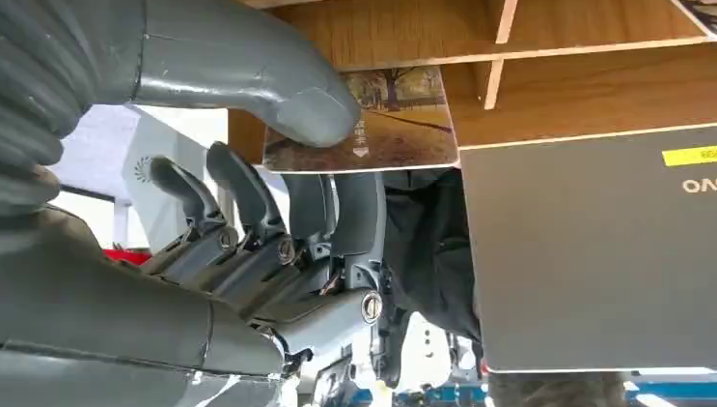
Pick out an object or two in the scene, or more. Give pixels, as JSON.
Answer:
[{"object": "card", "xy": [389, 118]}]

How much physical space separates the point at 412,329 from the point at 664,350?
173.8 centimetres

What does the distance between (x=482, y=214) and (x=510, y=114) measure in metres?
0.16

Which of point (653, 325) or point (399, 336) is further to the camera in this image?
point (399, 336)

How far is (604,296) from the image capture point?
28.4 centimetres

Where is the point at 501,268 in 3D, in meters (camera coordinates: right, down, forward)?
(0.103, 0.047, 0.303)

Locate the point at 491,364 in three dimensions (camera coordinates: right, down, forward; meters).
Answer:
(0.090, 0.109, 0.280)

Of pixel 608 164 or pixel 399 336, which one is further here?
pixel 399 336

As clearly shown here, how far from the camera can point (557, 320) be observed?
28.4 cm

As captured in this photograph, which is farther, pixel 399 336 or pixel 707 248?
pixel 399 336

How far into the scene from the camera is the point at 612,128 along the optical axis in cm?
16.1

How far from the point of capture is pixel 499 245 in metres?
0.31

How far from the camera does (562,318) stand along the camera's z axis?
0.931ft

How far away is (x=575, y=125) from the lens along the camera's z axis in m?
0.16

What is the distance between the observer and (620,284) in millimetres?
285

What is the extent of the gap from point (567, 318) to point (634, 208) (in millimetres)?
94

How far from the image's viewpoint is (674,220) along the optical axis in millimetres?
293
